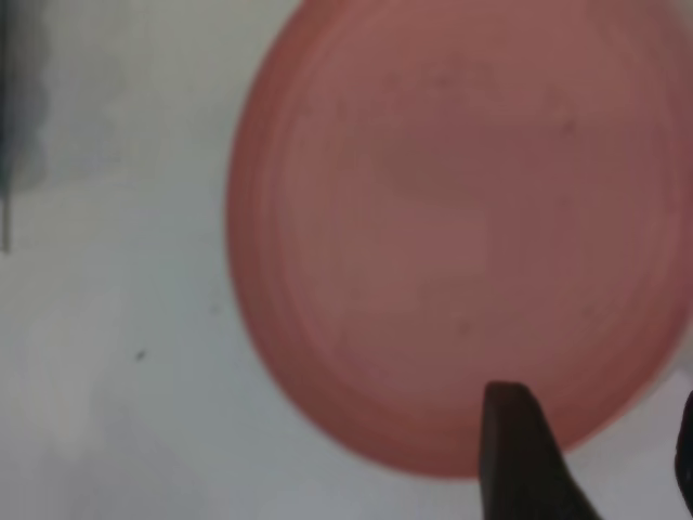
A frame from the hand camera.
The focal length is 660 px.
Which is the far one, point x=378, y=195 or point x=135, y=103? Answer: point x=135, y=103
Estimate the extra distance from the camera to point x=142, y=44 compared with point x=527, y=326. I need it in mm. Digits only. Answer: 136
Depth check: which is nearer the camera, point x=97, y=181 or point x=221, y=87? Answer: point x=221, y=87
